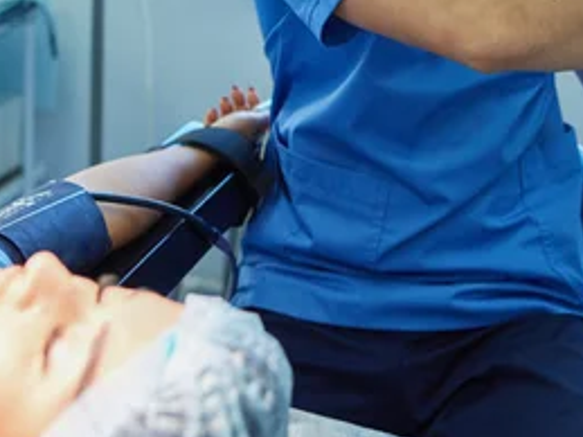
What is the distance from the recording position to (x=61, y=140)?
3193 millimetres

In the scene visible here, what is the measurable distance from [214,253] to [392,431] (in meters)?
1.58

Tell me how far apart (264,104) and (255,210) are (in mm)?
377

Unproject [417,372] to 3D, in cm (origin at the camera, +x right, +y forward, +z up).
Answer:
(15, 150, -18)

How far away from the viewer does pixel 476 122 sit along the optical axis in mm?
1572

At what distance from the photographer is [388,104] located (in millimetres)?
1567

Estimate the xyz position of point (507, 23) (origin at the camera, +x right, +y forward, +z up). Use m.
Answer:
(0.22, 1.28, 0.19)

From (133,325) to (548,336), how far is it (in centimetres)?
73

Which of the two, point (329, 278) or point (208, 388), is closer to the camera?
point (208, 388)

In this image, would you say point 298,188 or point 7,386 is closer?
point 7,386

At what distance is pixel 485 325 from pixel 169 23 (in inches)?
65.1

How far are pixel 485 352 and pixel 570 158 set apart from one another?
0.31 meters

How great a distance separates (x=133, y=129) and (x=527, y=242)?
167 cm

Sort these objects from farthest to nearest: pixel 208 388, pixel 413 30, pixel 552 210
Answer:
pixel 552 210 → pixel 413 30 → pixel 208 388

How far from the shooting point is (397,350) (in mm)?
1517

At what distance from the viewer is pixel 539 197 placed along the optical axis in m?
1.60

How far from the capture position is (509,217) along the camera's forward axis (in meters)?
1.58

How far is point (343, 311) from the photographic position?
5.06 ft

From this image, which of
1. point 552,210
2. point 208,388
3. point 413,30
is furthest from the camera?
point 552,210

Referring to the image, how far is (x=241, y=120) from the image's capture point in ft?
6.00

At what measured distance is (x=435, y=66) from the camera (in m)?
1.55

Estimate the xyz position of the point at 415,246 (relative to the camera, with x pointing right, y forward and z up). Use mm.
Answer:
(150, 1560, -34)

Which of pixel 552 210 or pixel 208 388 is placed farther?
pixel 552 210
